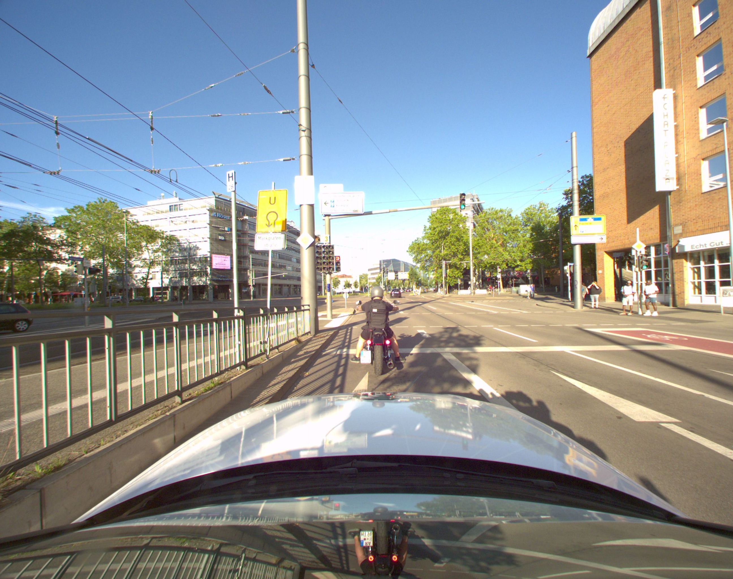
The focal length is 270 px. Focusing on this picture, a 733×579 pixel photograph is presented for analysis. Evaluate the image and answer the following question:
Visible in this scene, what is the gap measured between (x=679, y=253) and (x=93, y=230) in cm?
7502

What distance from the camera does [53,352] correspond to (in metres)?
1.72

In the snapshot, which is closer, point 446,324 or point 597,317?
point 446,324

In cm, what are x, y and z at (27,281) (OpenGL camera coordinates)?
(-8203, 150, -6533)

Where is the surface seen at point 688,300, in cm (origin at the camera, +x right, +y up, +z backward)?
(1779, -70, -1542)

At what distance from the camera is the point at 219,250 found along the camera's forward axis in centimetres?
6677

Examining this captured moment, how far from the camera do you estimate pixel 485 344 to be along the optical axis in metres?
8.69

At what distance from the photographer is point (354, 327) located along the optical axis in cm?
1104

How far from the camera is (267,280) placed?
262ft

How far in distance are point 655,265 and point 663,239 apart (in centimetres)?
522

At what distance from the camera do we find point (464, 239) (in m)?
58.7

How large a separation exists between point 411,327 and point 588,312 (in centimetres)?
1212

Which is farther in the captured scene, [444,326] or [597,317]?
[597,317]

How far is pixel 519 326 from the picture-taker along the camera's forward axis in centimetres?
1067

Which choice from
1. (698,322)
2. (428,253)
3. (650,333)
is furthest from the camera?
(428,253)

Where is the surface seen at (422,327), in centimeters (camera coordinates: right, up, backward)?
(206, -155, -1097)

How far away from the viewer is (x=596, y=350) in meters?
6.55

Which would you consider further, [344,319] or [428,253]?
[428,253]

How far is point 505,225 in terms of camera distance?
5902 cm

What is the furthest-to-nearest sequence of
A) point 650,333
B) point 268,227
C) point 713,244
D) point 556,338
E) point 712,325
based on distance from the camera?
point 713,244 → point 712,325 → point 650,333 → point 556,338 → point 268,227

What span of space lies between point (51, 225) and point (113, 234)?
30.2 feet

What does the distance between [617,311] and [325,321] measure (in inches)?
646

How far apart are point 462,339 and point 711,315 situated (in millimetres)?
13143
